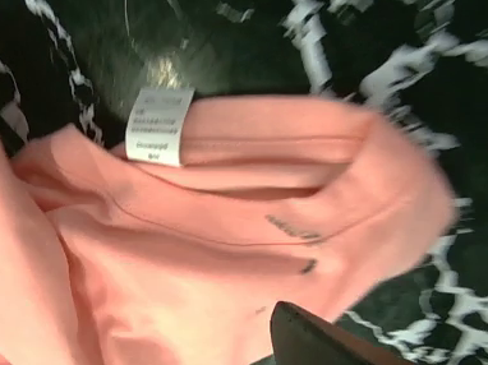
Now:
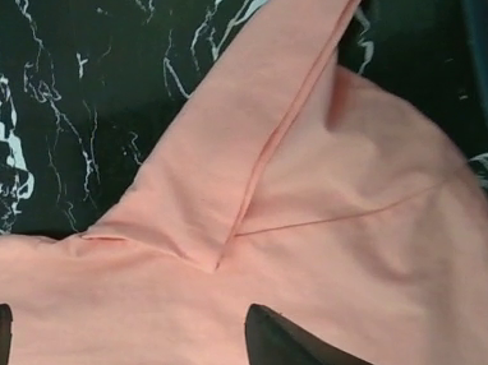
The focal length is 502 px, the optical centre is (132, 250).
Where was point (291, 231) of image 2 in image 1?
out of view
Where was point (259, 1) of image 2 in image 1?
out of view
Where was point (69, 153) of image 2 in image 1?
out of view
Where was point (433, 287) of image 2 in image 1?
out of view
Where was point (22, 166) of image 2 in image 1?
out of view
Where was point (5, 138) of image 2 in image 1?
out of view
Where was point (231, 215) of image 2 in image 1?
out of view
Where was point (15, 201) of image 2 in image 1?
out of view
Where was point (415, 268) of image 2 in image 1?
out of view
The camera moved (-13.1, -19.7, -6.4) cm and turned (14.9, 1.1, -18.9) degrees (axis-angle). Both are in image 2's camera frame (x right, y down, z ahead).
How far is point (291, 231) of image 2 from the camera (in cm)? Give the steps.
In image 1: out of view, so can't triangulate
Estimated depth ~ 28.7 cm
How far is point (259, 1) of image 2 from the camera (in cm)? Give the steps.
In image 1: out of view, so can't triangulate
Estimated depth ~ 27.5 cm
